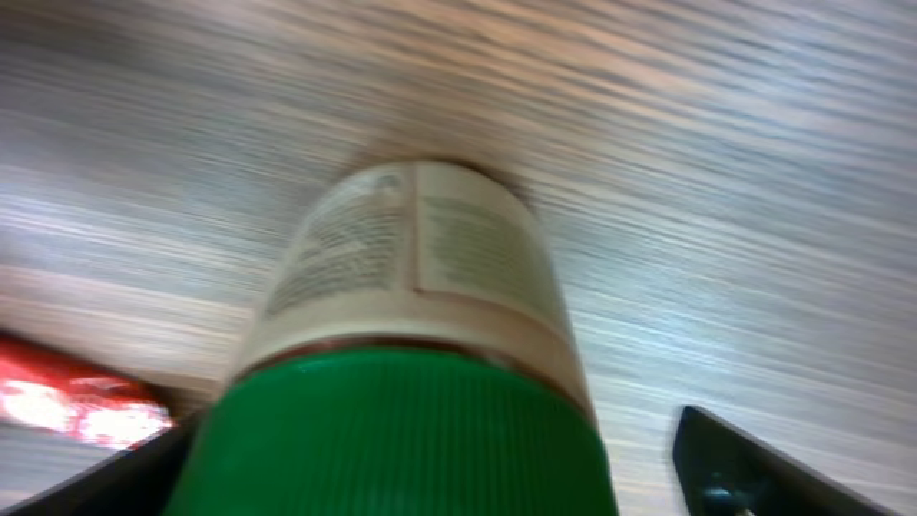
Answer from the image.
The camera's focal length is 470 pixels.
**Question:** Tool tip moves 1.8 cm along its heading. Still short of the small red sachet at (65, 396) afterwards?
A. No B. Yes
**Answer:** B. Yes

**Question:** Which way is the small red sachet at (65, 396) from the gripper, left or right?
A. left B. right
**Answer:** A. left

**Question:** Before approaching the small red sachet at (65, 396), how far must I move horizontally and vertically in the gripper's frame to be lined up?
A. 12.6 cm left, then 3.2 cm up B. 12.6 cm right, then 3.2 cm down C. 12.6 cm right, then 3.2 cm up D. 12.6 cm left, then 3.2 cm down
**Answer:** D. 12.6 cm left, then 3.2 cm down

